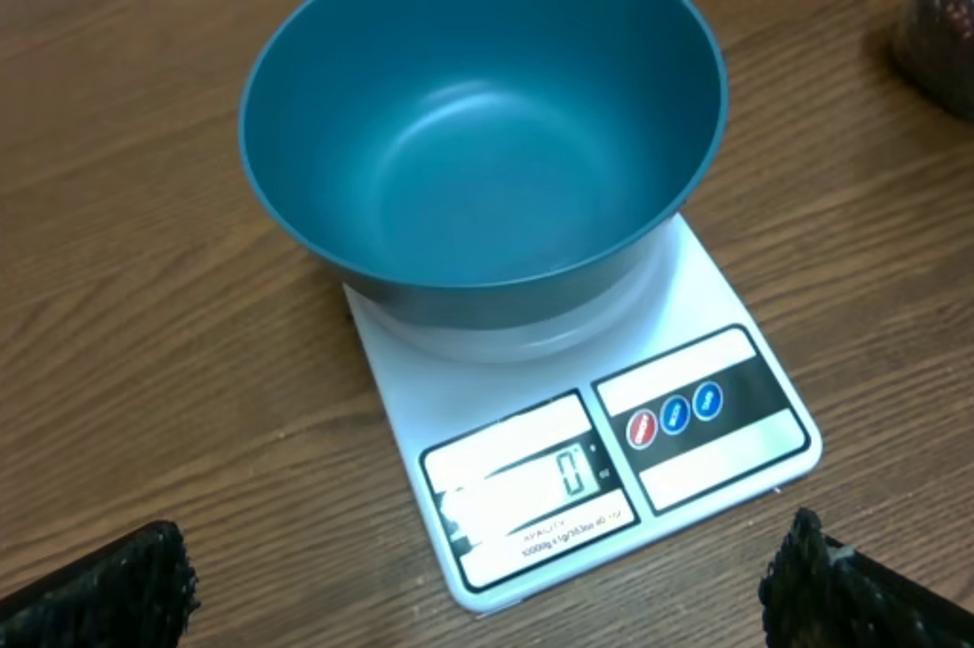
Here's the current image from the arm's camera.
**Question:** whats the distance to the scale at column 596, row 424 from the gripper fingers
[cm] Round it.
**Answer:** Looks like 15 cm.

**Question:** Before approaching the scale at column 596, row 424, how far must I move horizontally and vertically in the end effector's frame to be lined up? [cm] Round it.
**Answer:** You'd move 4 cm right and 6 cm down.

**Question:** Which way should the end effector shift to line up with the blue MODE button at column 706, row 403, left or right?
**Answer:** Easy: right.

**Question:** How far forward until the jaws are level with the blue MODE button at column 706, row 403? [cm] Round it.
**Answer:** Around 13 cm to go.

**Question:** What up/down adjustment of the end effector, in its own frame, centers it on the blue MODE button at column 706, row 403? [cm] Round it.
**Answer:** Move the gripper 5 cm down.

